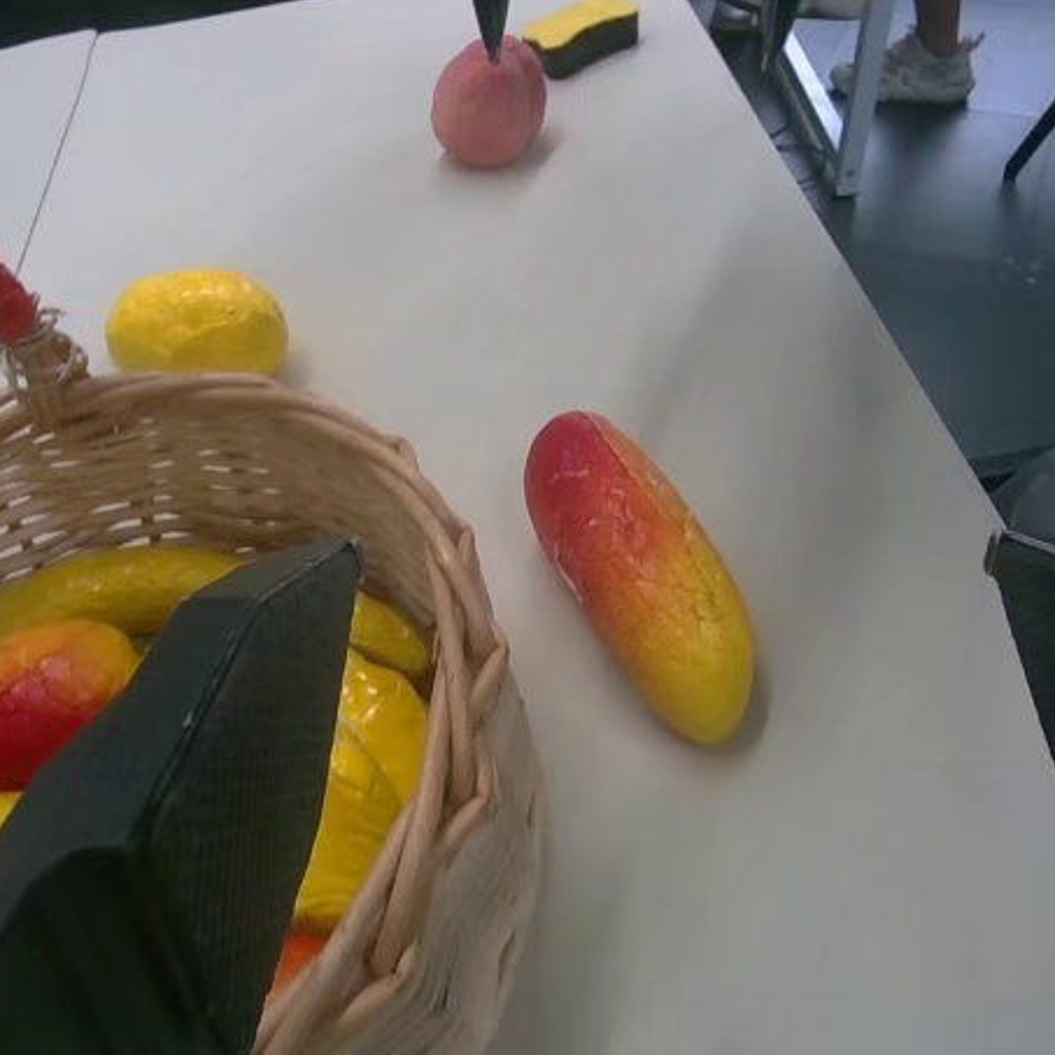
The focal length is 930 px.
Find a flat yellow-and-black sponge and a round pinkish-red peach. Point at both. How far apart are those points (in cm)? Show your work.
Flat yellow-and-black sponge: pixel (581, 33), depth: about 55.2 cm
Round pinkish-red peach: pixel (490, 98), depth: about 48.2 cm
Offset in the image plane: about 8.5 cm
Depth offset = 55.2 - 48.2 = 7.0 cm
Straight-line distance = sqrt(offset in the image plane^2 + depth offset^2) = sqrt(8.5^2 + 7.0^2) = 11.0 cm
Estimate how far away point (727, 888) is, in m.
0.261
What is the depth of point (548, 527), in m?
0.306
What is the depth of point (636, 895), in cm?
26.1
